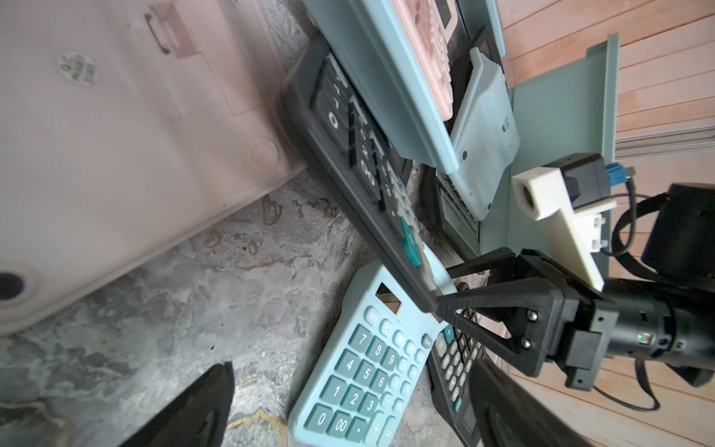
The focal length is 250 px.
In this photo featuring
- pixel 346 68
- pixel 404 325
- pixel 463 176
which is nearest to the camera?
pixel 346 68

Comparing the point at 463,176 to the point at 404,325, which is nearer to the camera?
the point at 404,325

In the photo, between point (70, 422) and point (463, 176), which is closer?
point (70, 422)

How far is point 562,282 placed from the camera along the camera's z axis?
0.170m

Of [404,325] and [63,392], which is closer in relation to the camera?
[63,392]

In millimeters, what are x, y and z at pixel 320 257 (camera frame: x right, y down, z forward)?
(-21, 18, 167)

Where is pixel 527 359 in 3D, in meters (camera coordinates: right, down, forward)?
(0.121, 0.084, 0.171)

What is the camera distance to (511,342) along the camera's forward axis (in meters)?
0.180

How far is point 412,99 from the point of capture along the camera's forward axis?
11.8cm

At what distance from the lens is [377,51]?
0.368ft

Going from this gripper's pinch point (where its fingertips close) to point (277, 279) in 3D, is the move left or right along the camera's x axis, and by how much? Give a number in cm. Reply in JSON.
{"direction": "left", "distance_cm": 4.3}

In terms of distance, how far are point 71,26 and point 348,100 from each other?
0.291ft

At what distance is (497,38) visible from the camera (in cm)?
29.9

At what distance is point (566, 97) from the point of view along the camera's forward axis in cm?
30.2

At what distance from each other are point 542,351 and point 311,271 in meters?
0.160

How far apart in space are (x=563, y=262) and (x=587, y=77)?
24.8 cm

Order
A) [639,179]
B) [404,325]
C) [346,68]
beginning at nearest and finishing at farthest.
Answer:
[346,68], [404,325], [639,179]

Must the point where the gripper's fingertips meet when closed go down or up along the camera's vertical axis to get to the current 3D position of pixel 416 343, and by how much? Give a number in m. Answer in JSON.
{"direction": "down", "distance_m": 0.036}

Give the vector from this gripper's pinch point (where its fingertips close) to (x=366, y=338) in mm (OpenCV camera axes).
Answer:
(11, 19, 75)

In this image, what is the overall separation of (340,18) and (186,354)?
0.520ft

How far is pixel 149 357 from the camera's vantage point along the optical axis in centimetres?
10.4

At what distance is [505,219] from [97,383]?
348mm

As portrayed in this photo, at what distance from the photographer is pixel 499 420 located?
8.0cm

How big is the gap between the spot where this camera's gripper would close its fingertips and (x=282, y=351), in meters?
0.070

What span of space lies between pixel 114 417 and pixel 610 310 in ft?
0.847

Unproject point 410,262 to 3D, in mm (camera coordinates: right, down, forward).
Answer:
(26, 14, 108)

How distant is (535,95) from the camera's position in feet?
1.085
